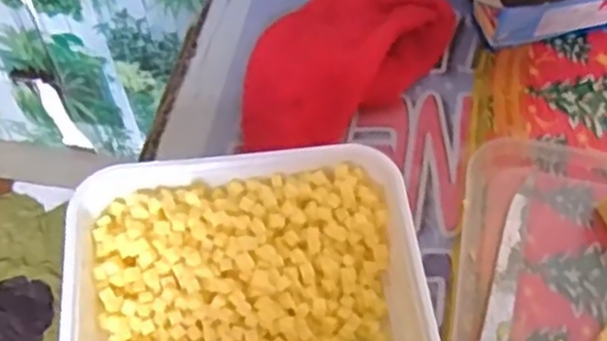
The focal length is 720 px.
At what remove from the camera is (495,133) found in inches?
23.86

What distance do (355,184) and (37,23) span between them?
2.631 ft

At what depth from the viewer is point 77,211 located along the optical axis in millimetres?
501

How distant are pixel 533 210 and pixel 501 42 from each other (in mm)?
162

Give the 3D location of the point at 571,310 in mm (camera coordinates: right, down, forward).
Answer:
(198, 103, 529)

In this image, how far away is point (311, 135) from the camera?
0.577 metres

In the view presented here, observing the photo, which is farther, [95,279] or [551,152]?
[551,152]

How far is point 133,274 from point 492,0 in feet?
1.187

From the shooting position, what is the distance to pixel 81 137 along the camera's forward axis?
1.403 meters

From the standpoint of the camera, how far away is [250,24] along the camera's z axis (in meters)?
0.664

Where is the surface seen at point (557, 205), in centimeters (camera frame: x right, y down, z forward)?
(20.5, 2.8, 57.3)

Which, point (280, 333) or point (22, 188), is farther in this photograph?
point (22, 188)

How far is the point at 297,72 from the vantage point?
0.598 meters

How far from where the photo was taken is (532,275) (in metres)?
0.540

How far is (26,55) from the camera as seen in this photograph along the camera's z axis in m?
1.214

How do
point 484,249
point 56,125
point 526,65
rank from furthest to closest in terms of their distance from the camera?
point 56,125 > point 526,65 > point 484,249

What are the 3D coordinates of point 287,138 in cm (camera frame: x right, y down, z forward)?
(-1.2, -2.6, 57.2)

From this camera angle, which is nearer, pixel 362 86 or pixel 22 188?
pixel 362 86

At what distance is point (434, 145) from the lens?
1.974ft

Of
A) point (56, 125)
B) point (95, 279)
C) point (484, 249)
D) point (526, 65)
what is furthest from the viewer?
point (56, 125)

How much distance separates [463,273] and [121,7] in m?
0.732

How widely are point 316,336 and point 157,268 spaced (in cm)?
11.8

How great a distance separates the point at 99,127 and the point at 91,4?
1.085 feet
